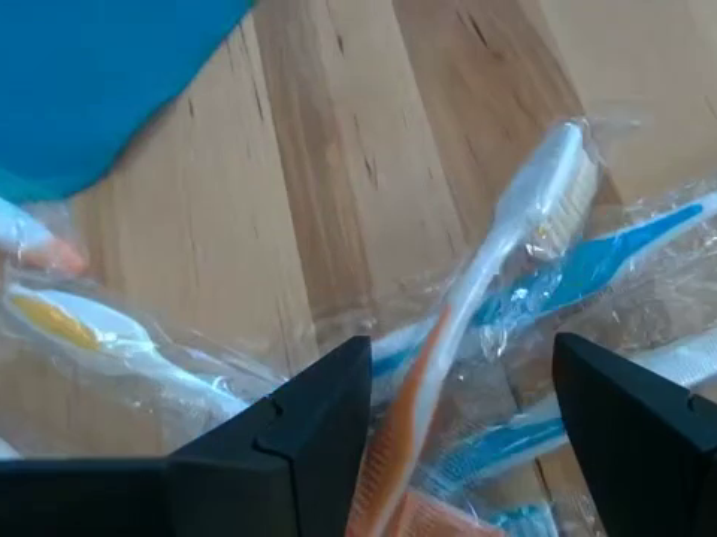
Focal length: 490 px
Prompt: Relative to the claw's center line in the wrist camera, how far up or down is the orange-handled toothbrush at pixel (498,261)?
Response: 2.0 centimetres up

Prompt: Could you tell me how far to the left or right the orange-handled toothbrush at pixel (498,261) is from the fingers?
Response: 0.5 centimetres to the right

